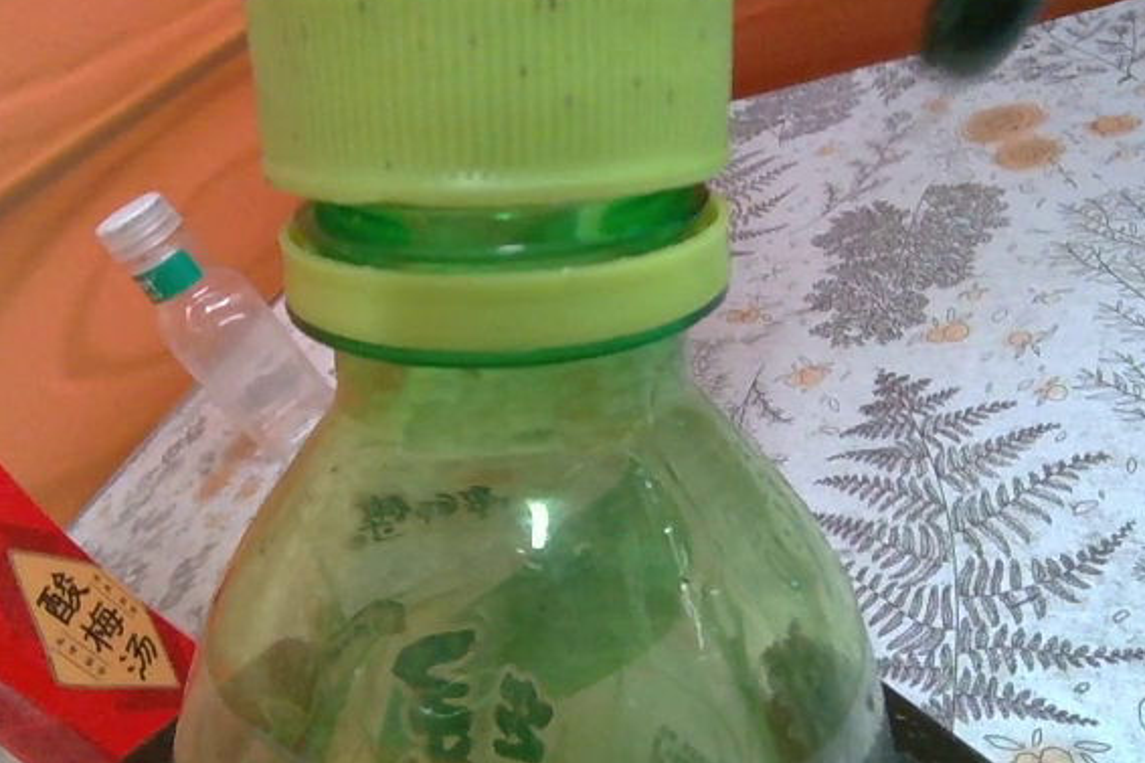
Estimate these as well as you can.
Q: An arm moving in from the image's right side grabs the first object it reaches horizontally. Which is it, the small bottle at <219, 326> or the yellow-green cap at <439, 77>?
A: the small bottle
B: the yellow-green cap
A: B
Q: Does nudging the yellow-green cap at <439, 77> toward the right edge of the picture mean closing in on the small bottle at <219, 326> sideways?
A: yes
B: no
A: B
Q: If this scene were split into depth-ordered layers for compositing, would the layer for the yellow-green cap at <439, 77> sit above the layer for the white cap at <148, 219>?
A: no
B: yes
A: B
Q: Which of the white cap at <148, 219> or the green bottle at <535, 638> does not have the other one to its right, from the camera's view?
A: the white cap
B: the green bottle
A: B
